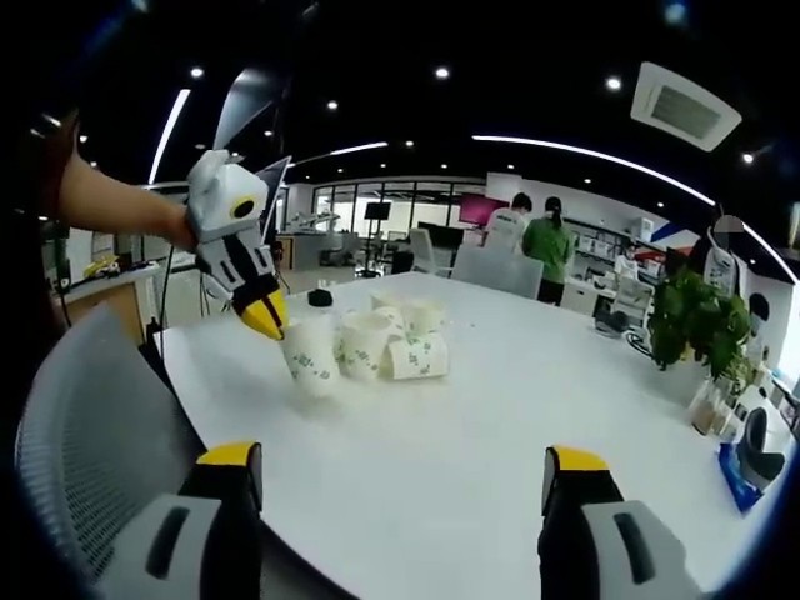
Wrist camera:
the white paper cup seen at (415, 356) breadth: 5.9 cm
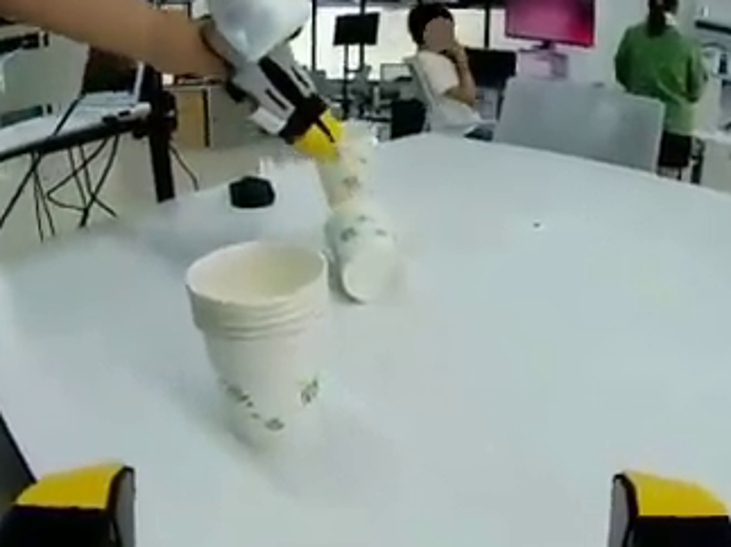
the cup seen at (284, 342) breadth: 6.1 cm
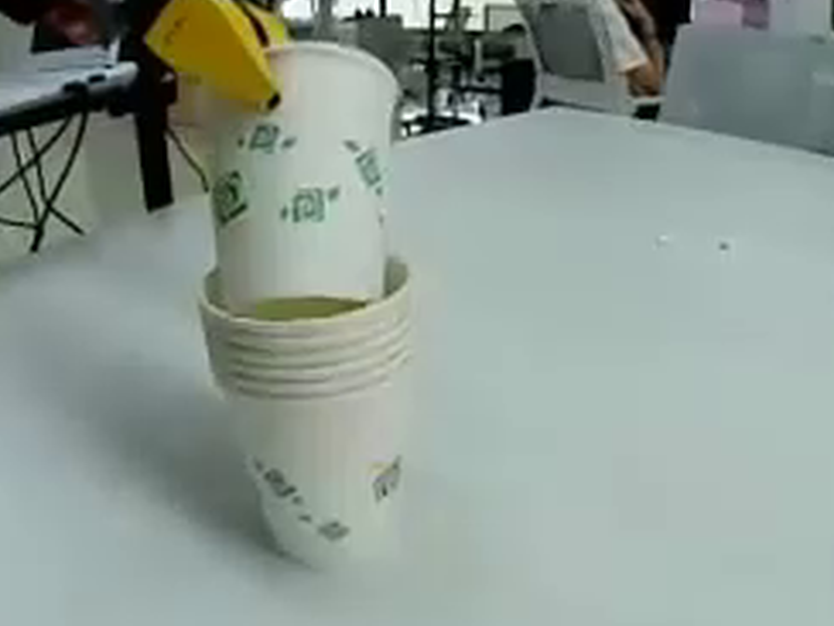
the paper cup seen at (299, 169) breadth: 5.6 cm
